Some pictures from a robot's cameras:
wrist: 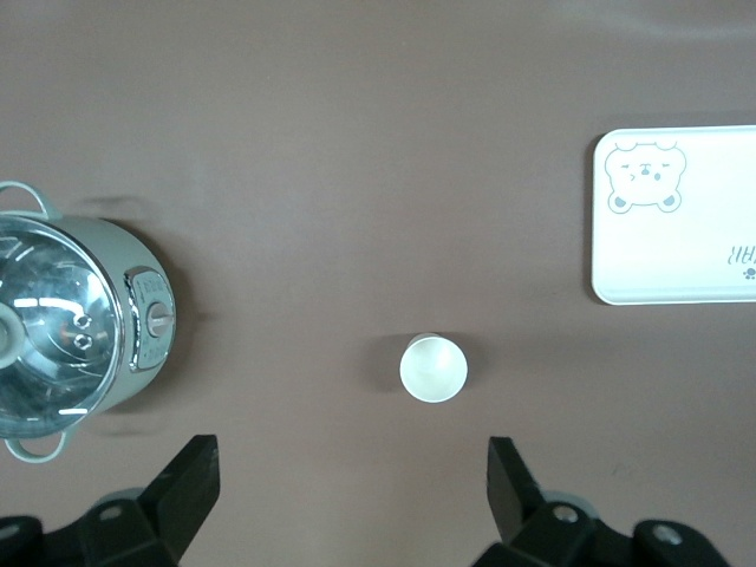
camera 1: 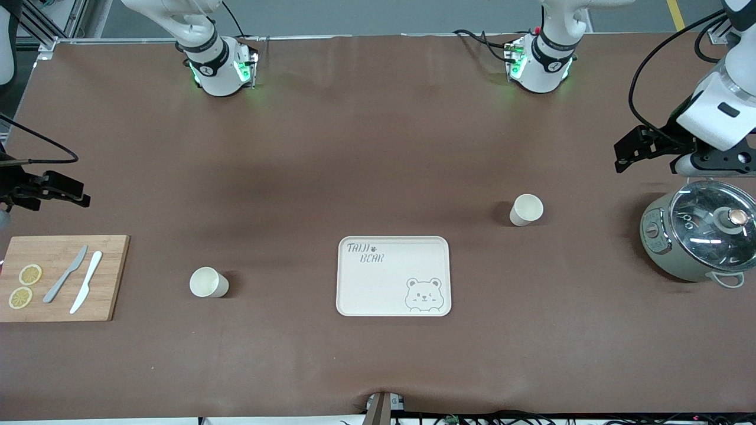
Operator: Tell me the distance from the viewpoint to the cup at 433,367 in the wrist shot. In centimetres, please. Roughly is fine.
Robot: 56 centimeters.
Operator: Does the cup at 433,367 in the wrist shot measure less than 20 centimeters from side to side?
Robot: Yes.
